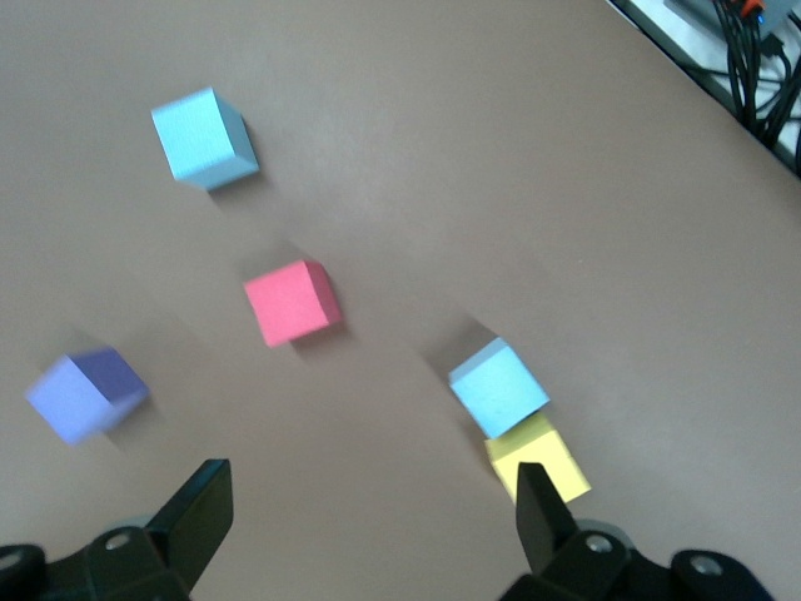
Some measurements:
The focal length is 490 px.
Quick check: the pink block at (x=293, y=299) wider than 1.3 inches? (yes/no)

yes

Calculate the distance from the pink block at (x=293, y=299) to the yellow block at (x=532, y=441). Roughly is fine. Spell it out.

nine inches

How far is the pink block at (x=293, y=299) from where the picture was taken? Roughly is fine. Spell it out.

seventeen inches

